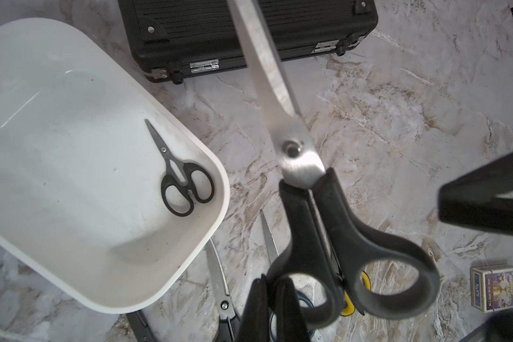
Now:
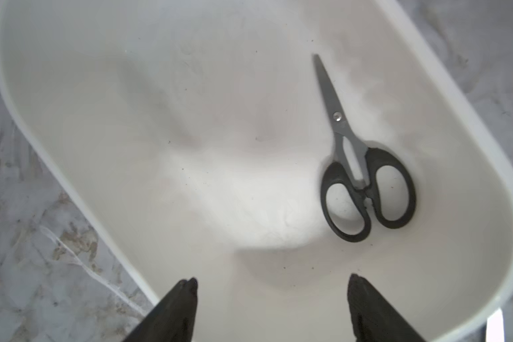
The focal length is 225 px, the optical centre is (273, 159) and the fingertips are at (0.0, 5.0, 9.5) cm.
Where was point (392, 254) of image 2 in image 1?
[208, 218]
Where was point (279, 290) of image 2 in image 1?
[146, 266]
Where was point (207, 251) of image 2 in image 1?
[87, 252]
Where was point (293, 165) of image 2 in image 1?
[142, 182]
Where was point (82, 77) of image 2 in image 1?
out of view
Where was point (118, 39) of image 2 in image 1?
out of view
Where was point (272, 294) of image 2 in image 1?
[141, 270]
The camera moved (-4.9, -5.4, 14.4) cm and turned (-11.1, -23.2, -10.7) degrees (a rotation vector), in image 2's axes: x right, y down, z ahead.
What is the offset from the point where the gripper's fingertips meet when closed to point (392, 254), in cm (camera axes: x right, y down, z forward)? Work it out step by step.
Match in image 1: (208, 218)
Lens distortion: small
With the camera's turn undone = (208, 218) rotated by (11.1, 23.2, 10.7) degrees = (296, 168)
Disparity in x = 296 − 392 = -96 px
Pixels from centre = 296 − 273 = 23 px
Depth = (focal length × move right − pixels from centre × move ahead) ÷ disparity = (225 × (-4.9) − 23 × 14.4) ÷ (-96) = (-1102.5 − 331.2) ÷ (-96) = -1433.7 ÷ (-96) = 14.9 cm
Right of the camera ≈ 7.9 cm
Down from the camera ≈ 5.9 cm
From the fingertips = (right, down, depth) − fingertips = (7.9, 5.9, 14.9) − (0.0, 5.0, 9.5) = (7.9, 0.9, 5.4) cm
If I closed now, would that point be between the fingertips? no
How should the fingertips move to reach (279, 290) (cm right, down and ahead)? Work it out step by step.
Match in image 1: (146, 266)
Lens distortion: small
With the camera's turn undone = (146, 266) rotated by (11.1, 23.2, 10.7) degrees = (242, 193)
Disparity in y = 193 − 290 = -97 px
Pixels from centre = 193 − 159 = 34 px
Depth = (focal length × move down − pixels from centre × move ahead) ÷ disparity = (225 × (-5.4) − 34 × 14.4) ÷ (-97) = (-1215 − 489.6) ÷ (-97) = -1704.6 ÷ (-97) = 17.6 cm
Right of the camera ≈ 0.5 cm
Down from the camera ≈ 9.6 cm
From the fingertips = (right, down, depth) − fingertips = (0.5, 9.6, 17.6) − (0.0, 5.0, 9.5) = (0.5, 4.6, 8.1) cm
If I closed now, would that point be between the fingertips? no
